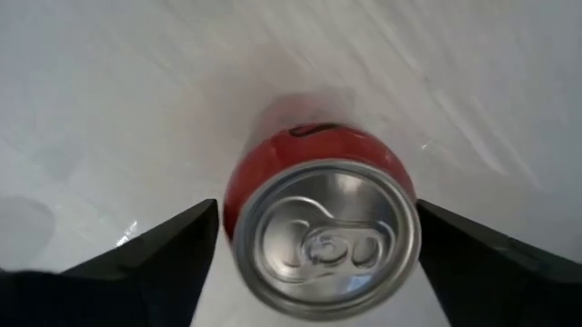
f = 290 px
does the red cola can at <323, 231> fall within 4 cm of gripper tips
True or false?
True.
